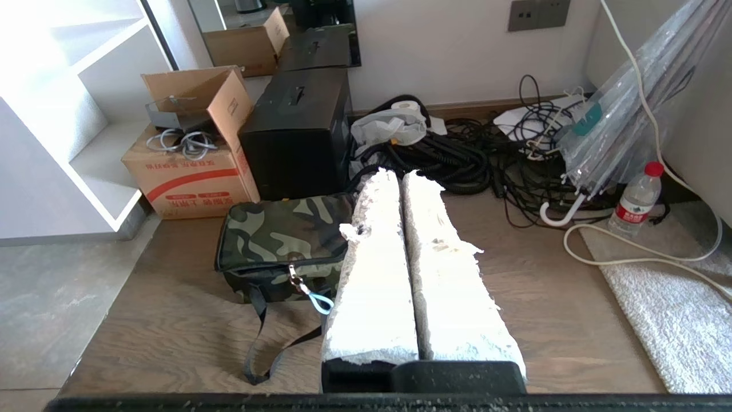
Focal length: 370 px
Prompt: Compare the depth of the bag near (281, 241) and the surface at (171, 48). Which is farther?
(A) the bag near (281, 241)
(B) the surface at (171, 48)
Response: (B) the surface at (171, 48)

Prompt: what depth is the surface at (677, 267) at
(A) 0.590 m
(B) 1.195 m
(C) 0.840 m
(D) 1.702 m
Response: (C) 0.840 m

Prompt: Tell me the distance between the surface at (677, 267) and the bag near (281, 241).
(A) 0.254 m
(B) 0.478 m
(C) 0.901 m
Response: (C) 0.901 m

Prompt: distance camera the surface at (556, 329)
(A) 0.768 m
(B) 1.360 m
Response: (A) 0.768 m

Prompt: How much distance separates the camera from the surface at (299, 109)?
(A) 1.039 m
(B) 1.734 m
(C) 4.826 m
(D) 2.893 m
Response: (A) 1.039 m

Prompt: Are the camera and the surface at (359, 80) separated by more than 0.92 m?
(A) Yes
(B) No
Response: (A) Yes

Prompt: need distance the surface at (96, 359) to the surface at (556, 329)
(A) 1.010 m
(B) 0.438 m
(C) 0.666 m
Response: (A) 1.010 m

